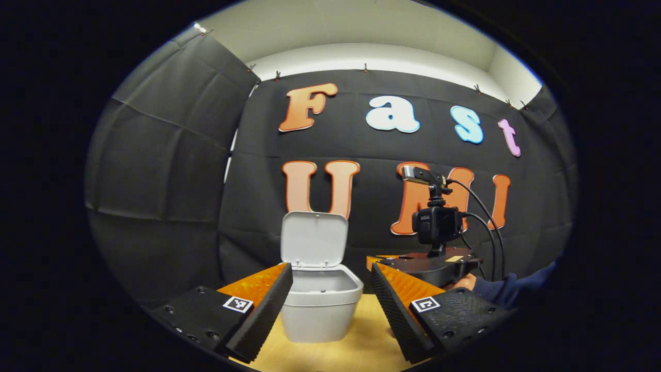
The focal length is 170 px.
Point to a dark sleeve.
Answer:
[508, 289]

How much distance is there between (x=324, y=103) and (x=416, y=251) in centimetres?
94.5

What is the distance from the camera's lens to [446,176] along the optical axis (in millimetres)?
601

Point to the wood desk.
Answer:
(361, 351)

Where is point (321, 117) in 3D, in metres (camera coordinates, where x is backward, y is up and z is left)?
(-0.764, 0.416, 0.043)

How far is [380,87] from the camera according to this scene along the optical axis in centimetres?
72.2

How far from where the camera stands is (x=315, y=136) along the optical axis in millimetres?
753

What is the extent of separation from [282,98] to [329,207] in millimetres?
789

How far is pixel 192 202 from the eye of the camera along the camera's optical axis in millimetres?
533

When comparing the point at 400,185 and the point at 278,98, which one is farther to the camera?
the point at 278,98

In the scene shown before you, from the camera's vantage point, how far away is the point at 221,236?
0.68m

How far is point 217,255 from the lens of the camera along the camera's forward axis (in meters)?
0.64

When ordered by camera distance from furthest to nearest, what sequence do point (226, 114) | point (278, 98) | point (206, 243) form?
point (278, 98)
point (226, 114)
point (206, 243)

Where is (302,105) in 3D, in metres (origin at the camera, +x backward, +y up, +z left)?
(-0.802, 0.532, 0.150)

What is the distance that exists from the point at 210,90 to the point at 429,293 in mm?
1029

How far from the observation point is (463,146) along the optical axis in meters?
0.59

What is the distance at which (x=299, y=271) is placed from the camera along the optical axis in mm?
500

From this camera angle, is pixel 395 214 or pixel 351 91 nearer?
pixel 395 214

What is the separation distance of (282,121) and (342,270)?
33.84 inches

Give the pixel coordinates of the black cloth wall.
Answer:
(171, 171)
